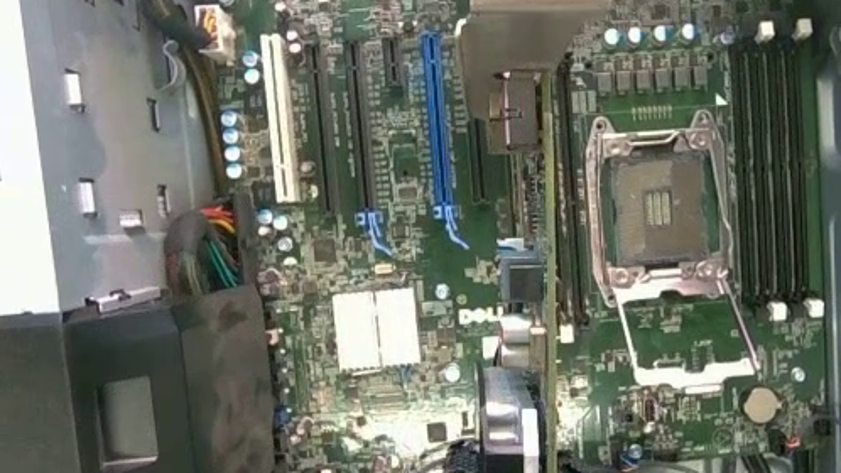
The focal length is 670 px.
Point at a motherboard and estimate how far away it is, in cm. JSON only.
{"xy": [402, 228], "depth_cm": 35.9}
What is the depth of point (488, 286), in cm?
36.4
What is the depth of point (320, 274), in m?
0.361
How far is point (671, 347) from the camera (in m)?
0.371
